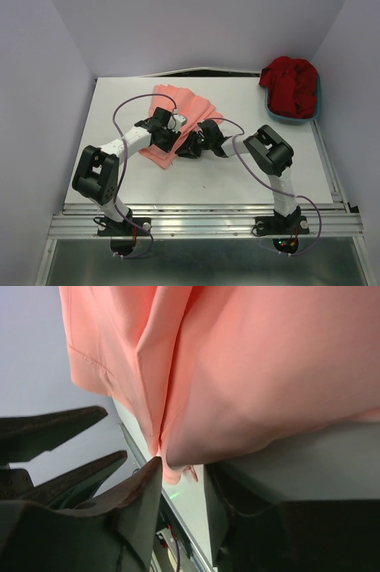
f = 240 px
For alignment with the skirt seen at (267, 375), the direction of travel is right.
